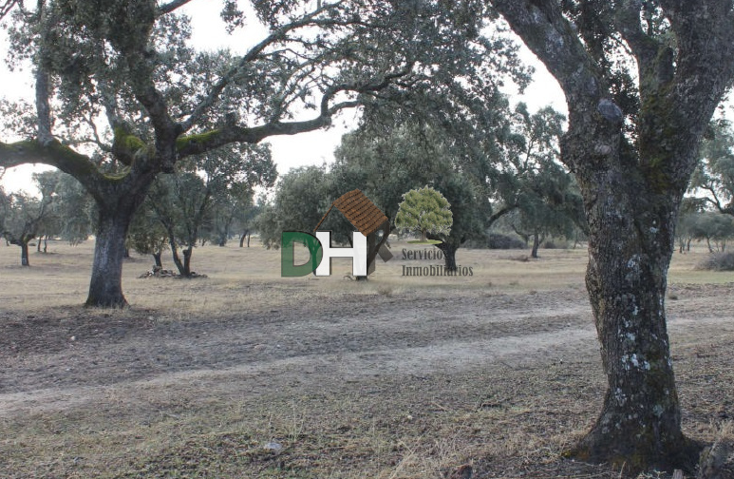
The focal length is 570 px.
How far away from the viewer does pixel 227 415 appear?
5.79 m

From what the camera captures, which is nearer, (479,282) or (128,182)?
(128,182)

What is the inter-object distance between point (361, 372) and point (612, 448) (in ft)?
13.3

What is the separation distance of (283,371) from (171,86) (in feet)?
29.2

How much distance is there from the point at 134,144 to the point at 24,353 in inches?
273

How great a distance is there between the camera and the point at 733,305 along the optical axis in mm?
14672

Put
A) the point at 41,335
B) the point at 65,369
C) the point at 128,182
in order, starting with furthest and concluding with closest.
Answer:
the point at 128,182, the point at 41,335, the point at 65,369

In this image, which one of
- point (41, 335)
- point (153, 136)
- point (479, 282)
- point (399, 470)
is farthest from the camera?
point (479, 282)

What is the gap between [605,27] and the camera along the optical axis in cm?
667

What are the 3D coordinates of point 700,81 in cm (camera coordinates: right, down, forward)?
(254, -121, 431)

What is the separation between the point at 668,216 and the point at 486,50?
8.94 meters

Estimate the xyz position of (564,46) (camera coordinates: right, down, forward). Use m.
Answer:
(1.60, -1.56, 4.59)

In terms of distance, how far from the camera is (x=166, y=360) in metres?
8.67

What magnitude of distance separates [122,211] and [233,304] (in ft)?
12.2

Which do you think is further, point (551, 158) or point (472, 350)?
point (551, 158)

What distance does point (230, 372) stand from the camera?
7.88 m

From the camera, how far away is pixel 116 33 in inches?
411

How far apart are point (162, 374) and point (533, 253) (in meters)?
49.0

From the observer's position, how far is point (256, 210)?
65831 mm

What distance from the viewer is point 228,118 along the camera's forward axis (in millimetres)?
13385

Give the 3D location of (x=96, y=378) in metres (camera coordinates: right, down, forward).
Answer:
(-3.53, 1.81, 7.56)

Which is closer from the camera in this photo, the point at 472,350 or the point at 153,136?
the point at 472,350

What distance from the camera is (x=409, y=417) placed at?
5662 mm
